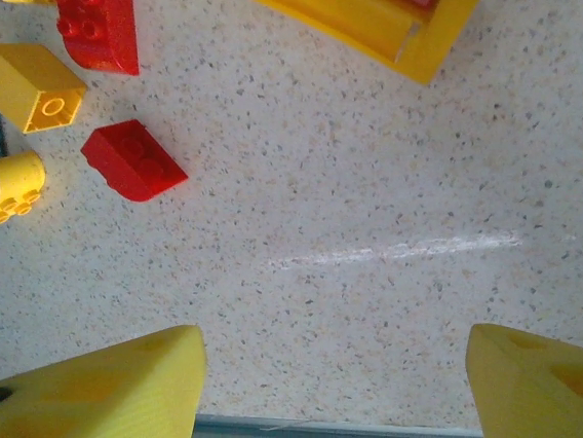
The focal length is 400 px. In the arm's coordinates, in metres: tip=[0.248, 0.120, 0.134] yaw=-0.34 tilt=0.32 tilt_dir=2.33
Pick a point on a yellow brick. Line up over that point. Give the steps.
Yellow brick: at (41, 94)
Going straight down, the gripper lands at: (402, 188)
Offset right in the image ≈ -0.191 m
Offset up in the image ≈ 0.049 m
Image right, in the arm's axes = (cos(yaw), sin(yaw)) = (cos(-0.34), sin(-0.34)) = (0.943, -0.333)
Image up, in the arm's axes = (-sin(yaw), cos(yaw)) = (0.333, 0.943)
Move = offset right * image right + offset up * image up = -0.191 * (0.943, -0.333) + 0.049 * (0.333, 0.943) = (-0.164, 0.110) m
Goal = tip + move = (0.248, 0.120) + (-0.164, 0.110) = (0.084, 0.230) m
Length of the move = sqrt((-0.164)^2 + 0.110^2) = 0.197 m
Lined up already (within 0.02 m)? 0.197 >= 0.02, so no
